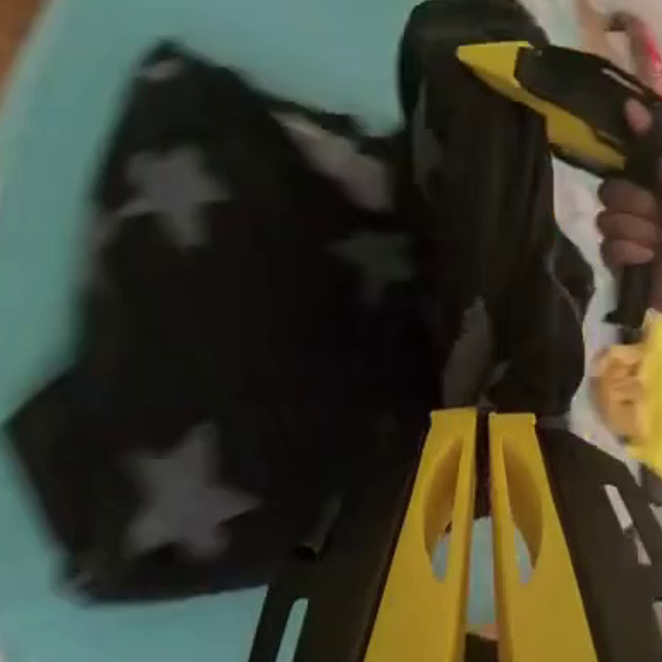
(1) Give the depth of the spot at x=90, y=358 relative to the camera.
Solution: 0.261 metres
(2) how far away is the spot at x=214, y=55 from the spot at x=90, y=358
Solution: 0.257 metres
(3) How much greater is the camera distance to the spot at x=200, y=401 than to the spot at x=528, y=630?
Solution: 0.233 metres
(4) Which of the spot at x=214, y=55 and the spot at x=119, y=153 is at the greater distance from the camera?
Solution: the spot at x=214, y=55
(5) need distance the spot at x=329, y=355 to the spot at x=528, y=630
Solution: 0.310 metres
